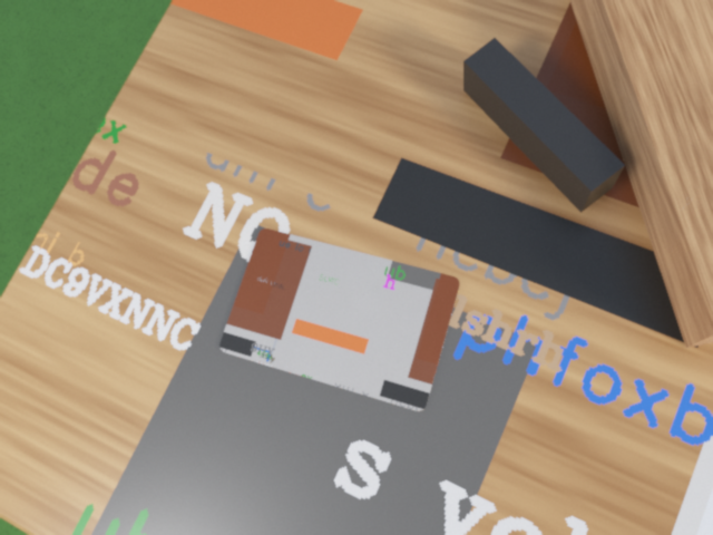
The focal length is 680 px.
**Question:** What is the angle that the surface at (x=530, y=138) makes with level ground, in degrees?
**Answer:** Around 89 degrees

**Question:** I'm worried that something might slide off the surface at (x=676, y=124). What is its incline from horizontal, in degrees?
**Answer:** Around 0 degrees

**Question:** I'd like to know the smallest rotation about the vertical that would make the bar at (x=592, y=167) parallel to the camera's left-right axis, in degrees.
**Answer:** Around 53 degrees

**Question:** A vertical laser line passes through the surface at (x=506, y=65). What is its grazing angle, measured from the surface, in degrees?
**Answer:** Around 90 degrees

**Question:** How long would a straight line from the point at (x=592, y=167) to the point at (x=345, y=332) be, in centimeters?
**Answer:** Around 11.1 centimeters

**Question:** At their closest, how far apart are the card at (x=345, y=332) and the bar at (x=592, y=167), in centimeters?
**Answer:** Around 5.4 centimeters

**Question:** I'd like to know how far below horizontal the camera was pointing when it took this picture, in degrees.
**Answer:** Around 72 degrees

